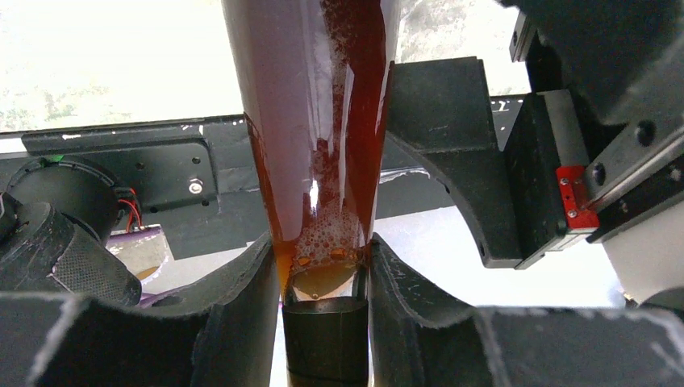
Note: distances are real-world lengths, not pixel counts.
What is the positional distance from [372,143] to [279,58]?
1.59 inches

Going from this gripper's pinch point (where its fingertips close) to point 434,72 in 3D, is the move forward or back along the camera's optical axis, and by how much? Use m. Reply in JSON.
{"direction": "forward", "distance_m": 0.021}

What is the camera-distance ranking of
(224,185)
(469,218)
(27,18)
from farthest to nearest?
(224,185) > (27,18) > (469,218)

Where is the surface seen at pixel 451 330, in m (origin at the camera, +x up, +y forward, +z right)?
(-0.016, 0.042, 0.013)

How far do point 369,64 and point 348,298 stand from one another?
0.260ft

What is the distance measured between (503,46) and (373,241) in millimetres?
266

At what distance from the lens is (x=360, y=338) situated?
121mm

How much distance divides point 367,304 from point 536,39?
126 mm

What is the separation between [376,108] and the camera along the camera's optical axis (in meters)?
0.118

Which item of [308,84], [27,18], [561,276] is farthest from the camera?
[561,276]

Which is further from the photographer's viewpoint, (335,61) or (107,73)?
(107,73)

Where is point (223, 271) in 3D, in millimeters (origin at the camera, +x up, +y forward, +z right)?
(-21, 95, -32)

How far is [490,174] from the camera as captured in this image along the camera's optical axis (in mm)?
149

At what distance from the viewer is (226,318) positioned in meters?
0.062

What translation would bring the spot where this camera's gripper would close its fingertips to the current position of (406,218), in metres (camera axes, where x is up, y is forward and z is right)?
(-0.007, 0.227, 0.076)

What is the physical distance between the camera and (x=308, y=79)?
0.350ft

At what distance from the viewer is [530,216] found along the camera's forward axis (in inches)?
4.95

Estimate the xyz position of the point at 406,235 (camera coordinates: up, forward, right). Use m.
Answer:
(-0.044, 0.390, 0.073)

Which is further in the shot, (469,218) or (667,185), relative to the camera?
(469,218)

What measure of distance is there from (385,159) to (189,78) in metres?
0.177

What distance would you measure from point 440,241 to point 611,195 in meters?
0.330

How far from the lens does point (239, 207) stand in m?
0.308

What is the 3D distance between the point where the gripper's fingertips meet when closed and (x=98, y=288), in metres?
0.122

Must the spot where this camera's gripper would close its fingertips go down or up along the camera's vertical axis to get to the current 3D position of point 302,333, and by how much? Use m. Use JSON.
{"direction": "down", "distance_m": 0.030}

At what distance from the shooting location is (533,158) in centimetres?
11.8

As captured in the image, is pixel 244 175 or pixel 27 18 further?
pixel 244 175

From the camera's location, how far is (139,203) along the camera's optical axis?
27.7 centimetres
